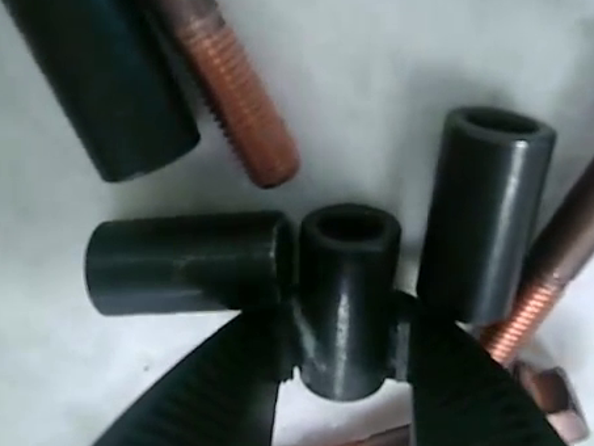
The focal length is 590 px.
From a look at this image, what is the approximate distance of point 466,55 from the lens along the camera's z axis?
97mm

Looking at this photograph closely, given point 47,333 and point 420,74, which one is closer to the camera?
point 420,74

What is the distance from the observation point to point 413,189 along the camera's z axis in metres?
0.110

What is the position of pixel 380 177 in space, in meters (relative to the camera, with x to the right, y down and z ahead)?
(0.016, -0.008, 0.109)

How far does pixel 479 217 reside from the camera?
0.099 metres

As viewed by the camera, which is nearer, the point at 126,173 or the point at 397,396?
the point at 126,173

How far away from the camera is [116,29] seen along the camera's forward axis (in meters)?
0.092

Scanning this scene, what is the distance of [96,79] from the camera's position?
0.310 ft

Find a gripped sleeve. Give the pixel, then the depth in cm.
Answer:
(348, 287), 10.8 cm

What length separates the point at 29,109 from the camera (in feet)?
0.366

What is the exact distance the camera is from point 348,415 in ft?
0.463

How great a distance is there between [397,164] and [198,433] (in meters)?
0.057

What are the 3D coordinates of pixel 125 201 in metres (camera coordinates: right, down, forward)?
(-0.033, -0.004, 0.119)

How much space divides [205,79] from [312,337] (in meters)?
0.052

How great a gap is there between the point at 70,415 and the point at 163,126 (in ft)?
0.282

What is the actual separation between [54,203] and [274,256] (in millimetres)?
45

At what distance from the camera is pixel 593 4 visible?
91 millimetres
